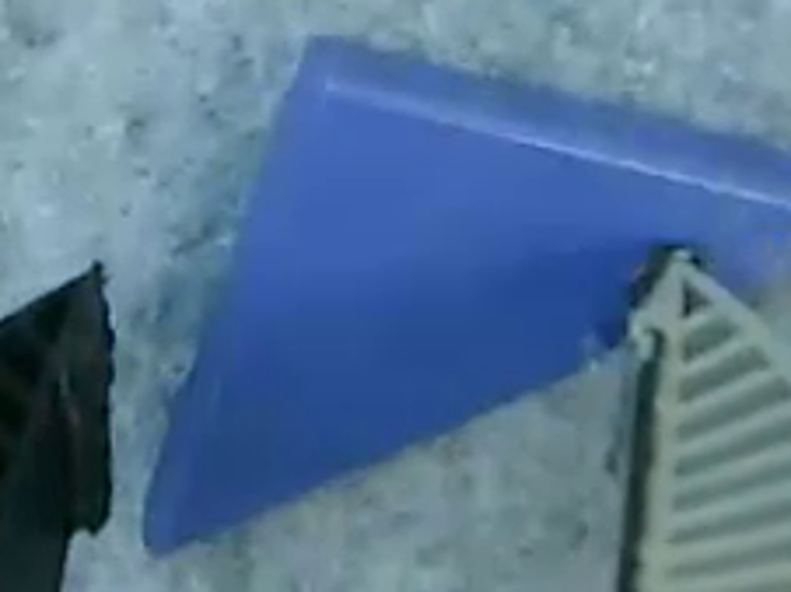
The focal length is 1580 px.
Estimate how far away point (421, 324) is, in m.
0.12
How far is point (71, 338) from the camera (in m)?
0.12
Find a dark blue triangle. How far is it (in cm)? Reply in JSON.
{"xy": [428, 267], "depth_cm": 11.9}
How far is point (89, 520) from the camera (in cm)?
12.2
